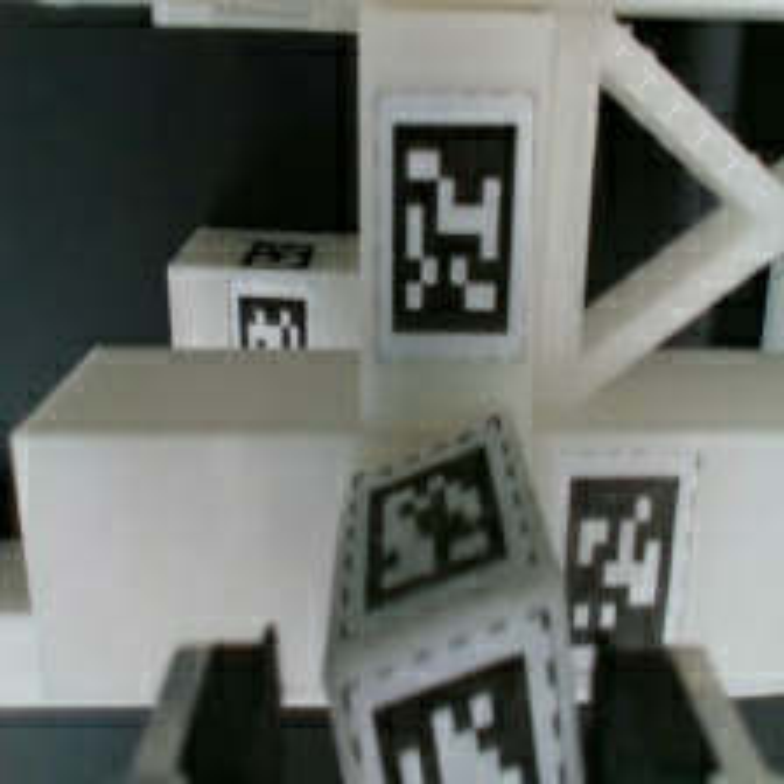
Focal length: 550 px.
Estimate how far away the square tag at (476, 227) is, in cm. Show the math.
Physical size ~ 2.4 cm
Opposite edges: (379, 227), (530, 227)
Size in the image = 530 - 379 = 151 px
Depth = focal length * physical size / size in the image = 550 * 2.4 / 151 = 8.7 cm
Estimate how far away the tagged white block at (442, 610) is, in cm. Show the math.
Physical size ~ 2.9 cm
Opposite edges: (330, 623), (560, 598)
Size in the image = sqrt((560 - 330)**2 + (623 - 598)**2) = 231 px
Depth = focal length * physical size / size in the image = 550 * 2.9 / 231 = 6.9 cm
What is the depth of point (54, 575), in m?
0.10
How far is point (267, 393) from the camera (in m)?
0.10
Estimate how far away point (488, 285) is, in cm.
9.2
